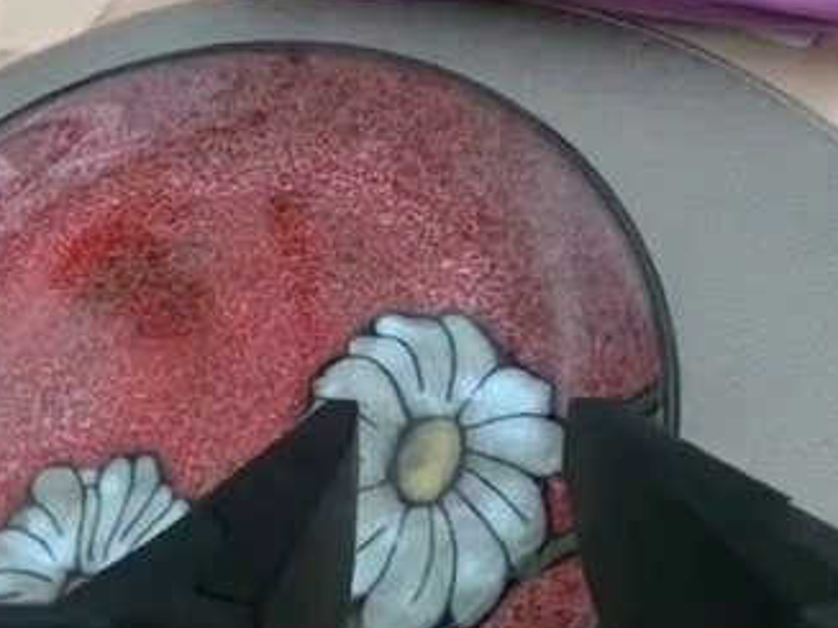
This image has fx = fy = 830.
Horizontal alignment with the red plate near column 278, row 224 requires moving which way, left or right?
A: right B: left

B

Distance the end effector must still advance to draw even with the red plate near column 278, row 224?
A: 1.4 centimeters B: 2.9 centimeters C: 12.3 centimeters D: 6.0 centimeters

C

